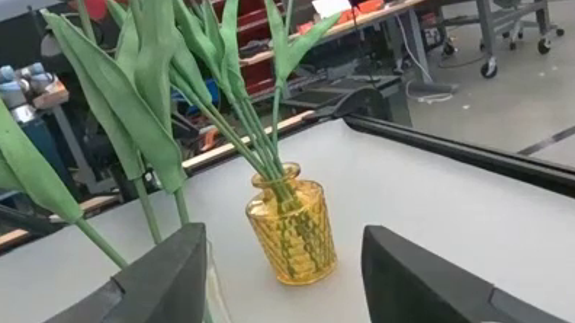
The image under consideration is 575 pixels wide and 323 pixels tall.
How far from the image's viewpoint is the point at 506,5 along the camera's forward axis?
4.23 metres

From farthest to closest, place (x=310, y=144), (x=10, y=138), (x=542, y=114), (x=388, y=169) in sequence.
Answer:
(x=542, y=114), (x=310, y=144), (x=388, y=169), (x=10, y=138)

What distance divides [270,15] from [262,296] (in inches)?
10.80

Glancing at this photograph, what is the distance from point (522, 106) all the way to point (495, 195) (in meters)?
2.85

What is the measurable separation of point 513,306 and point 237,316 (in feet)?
1.17

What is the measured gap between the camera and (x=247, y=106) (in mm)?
408

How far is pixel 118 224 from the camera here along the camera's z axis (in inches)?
26.21

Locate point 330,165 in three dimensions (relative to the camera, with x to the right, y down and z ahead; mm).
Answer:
(57, 5, 663)

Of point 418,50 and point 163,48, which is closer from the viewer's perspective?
point 163,48

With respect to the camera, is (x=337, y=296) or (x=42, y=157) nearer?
(x=42, y=157)

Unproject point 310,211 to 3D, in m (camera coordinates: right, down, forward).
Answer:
(0.018, 0.043, 0.404)

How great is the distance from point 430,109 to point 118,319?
3.58 m

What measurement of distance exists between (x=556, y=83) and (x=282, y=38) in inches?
128.68

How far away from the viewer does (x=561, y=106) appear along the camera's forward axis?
283.4 centimetres

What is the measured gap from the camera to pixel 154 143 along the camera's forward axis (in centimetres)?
23.6

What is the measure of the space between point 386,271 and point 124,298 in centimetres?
5.0

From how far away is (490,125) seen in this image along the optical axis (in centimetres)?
289.8

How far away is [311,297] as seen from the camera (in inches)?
15.65

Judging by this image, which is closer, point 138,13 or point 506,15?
point 138,13

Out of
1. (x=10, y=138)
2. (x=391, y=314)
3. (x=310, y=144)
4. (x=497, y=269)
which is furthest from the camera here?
(x=310, y=144)

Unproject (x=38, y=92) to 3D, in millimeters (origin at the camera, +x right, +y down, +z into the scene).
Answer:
(-1570, -434, 2797)

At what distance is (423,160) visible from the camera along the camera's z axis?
59.1 cm

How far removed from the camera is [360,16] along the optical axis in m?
3.41
